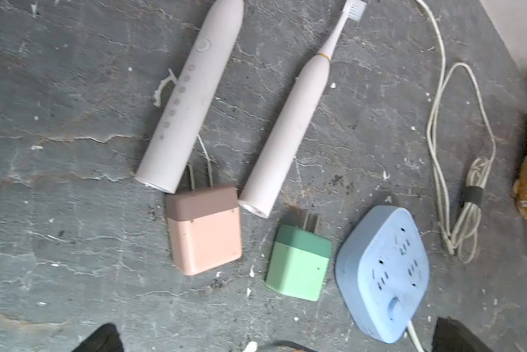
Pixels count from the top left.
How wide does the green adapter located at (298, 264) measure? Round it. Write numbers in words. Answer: five centimetres
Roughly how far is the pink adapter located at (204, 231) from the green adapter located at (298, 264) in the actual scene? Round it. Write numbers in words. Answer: eight centimetres
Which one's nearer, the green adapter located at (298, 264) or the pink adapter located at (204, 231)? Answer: the pink adapter
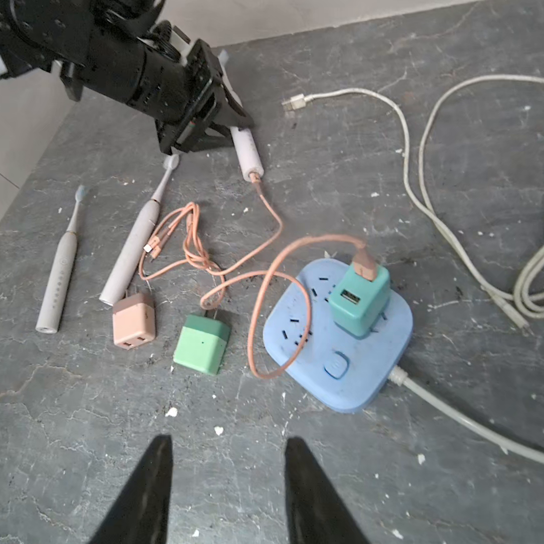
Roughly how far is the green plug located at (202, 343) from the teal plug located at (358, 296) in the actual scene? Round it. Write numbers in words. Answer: fifteen centimetres
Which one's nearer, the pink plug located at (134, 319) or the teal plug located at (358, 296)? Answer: the teal plug
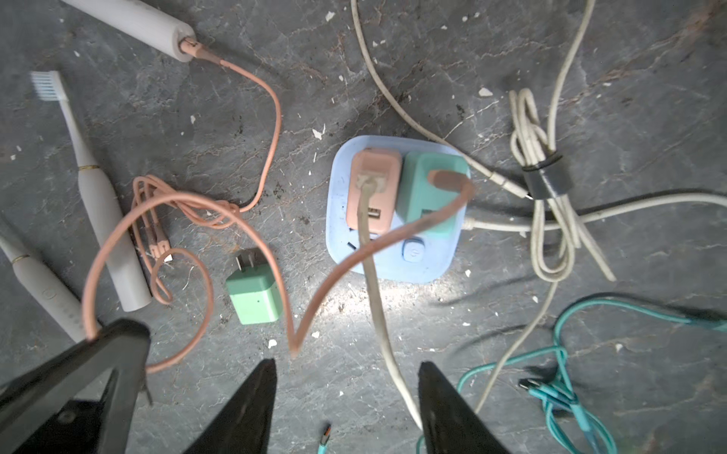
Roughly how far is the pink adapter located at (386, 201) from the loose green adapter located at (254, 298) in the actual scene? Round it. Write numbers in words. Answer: fifteen centimetres
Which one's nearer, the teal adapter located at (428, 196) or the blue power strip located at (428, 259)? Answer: the teal adapter
